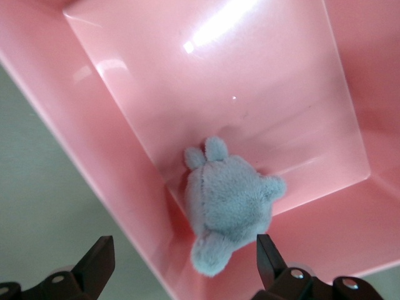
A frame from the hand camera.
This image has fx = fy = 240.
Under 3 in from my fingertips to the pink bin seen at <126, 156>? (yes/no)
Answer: No
